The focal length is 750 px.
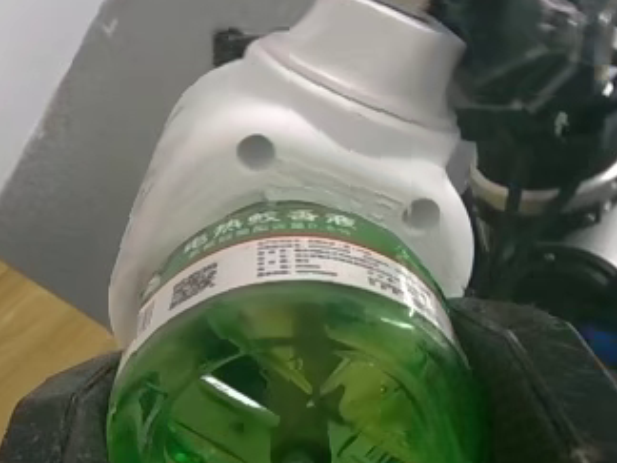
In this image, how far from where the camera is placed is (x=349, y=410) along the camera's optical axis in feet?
0.27

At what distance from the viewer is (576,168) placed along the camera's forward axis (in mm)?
285

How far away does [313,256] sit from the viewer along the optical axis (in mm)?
85

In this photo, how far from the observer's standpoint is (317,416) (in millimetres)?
84

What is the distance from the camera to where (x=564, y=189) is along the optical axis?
289mm

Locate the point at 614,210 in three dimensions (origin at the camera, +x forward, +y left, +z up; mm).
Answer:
(303, -117, 7)

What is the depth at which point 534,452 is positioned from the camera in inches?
2.79

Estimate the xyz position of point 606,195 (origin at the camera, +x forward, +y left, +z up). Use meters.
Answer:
(0.296, -0.111, 0.013)

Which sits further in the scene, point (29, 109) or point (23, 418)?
point (29, 109)

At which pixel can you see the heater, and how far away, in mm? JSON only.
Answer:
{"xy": [317, 119], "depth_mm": 119}

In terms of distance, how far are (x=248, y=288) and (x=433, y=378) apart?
22 mm

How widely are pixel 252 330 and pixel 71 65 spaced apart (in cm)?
61.8

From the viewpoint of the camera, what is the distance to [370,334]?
0.08 m

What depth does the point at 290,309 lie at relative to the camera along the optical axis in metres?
0.08

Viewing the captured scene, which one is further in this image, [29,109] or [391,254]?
[29,109]

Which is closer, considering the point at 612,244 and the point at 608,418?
the point at 608,418

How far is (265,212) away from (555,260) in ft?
0.73
